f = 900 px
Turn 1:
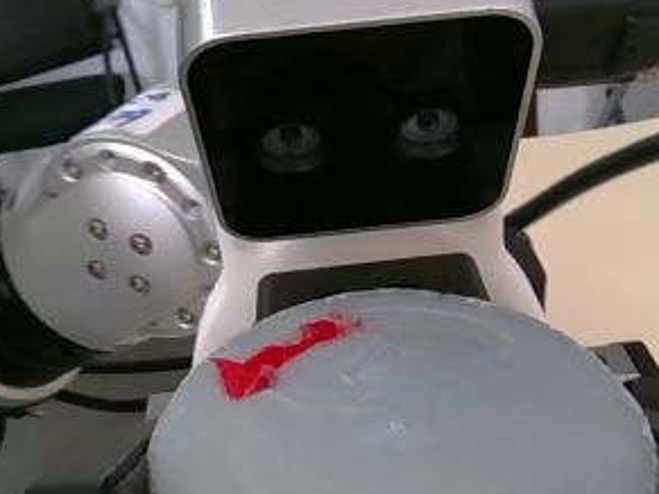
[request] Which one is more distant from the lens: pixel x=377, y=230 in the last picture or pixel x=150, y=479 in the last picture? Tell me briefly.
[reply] Pixel x=377, y=230 in the last picture, by depth.
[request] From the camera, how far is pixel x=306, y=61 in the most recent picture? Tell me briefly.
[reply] I'd say 10.5 cm.
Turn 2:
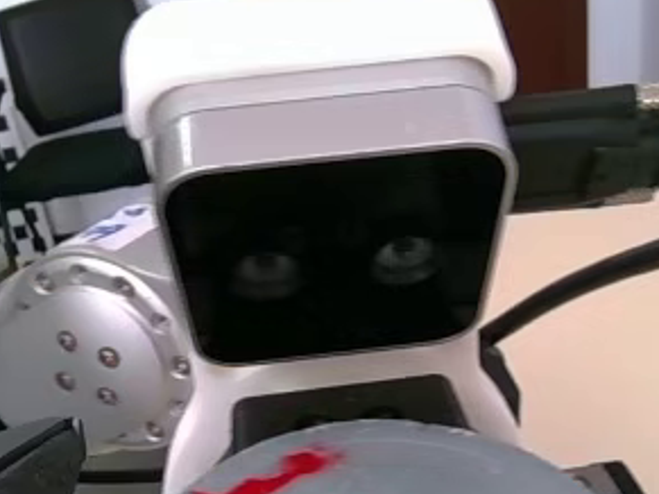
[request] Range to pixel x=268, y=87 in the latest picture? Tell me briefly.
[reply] It's roughly 10.4 cm from the lens.
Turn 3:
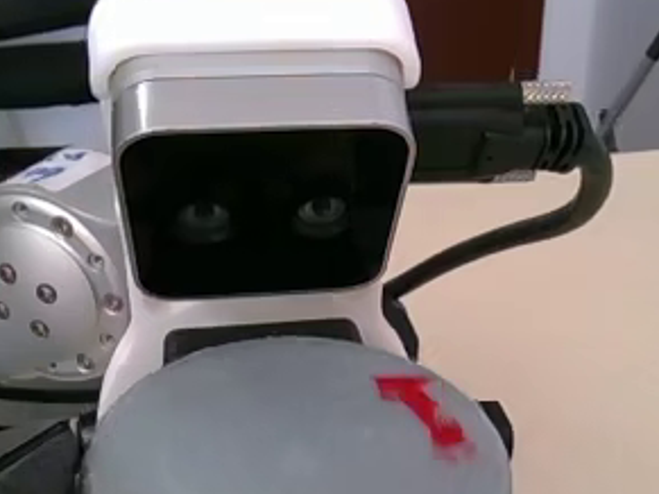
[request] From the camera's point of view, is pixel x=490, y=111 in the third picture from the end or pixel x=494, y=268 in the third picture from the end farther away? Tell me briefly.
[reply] My answer is pixel x=494, y=268 in the third picture from the end.
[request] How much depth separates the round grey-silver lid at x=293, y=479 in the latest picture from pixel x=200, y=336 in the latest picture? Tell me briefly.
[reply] My estimate is 5.9 cm.
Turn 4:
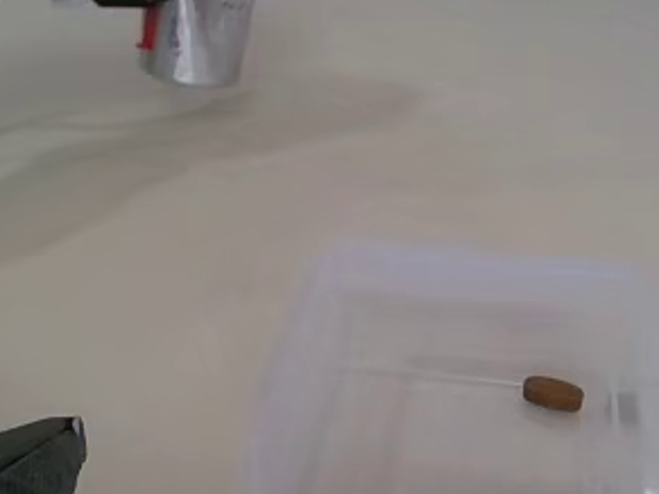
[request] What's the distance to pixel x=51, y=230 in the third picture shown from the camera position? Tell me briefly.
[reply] Close to 22.2 cm.
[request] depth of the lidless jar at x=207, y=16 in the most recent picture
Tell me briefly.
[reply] Depth: 41.8 cm.
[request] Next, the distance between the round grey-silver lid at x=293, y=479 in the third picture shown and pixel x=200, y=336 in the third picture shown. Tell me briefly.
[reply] It's about 6.1 cm.
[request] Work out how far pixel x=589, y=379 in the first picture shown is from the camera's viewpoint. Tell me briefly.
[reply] That's 8.4 cm.
